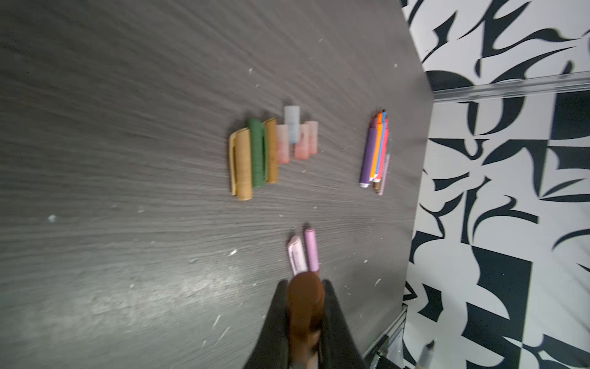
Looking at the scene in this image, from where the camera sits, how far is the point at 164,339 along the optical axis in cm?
15.6

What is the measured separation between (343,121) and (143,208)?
0.848ft

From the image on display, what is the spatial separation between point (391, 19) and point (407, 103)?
0.19 m

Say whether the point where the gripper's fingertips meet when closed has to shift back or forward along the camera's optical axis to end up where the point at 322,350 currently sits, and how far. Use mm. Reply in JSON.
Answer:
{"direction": "back", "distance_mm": 25}

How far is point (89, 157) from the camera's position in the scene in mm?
117

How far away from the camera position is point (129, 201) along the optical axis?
0.431 ft

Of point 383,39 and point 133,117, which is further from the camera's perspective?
point 383,39

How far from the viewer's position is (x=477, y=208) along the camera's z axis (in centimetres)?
66.7

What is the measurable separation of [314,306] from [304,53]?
23.7 cm

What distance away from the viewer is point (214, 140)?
0.17 meters

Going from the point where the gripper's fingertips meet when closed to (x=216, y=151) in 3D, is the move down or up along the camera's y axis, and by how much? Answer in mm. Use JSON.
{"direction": "up", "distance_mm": 70}

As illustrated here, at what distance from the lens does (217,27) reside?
160 millimetres

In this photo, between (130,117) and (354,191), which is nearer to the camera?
(130,117)

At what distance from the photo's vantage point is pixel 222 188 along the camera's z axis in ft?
0.58

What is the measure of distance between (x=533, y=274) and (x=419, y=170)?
15.29 inches

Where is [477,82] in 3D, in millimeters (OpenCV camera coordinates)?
(578, -289, 680)

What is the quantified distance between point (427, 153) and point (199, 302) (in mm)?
846

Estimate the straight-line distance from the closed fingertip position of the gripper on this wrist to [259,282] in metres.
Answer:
0.14

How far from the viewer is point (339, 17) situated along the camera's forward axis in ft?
0.90

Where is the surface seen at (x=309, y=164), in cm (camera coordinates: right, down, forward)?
(0.8, -1.4, 26.0)

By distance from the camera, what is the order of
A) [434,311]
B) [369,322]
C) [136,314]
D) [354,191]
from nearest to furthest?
[136,314] → [354,191] → [369,322] → [434,311]

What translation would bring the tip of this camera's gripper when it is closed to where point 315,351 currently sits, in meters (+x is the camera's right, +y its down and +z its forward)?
(0.005, 0.006, -0.023)

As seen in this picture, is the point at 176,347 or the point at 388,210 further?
the point at 388,210

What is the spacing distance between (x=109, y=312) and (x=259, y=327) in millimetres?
143

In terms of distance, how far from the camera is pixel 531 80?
613 millimetres

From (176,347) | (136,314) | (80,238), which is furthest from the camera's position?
(176,347)

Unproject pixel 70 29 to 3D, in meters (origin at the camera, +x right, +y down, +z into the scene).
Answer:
(-0.120, -0.071, 0.107)
